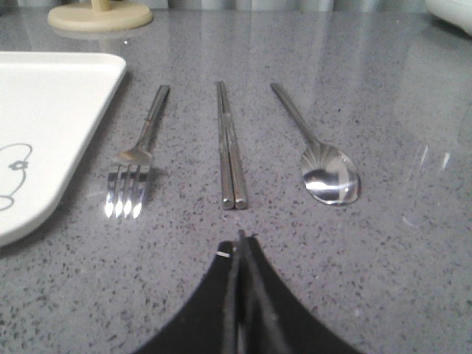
How far does the fork seen at column 136, row 159 lie from the point of view of this shot?
22.3 cm.
Need to know: does aligning with the fork seen at column 136, row 159 require a leftward move of the jaws?
Yes.
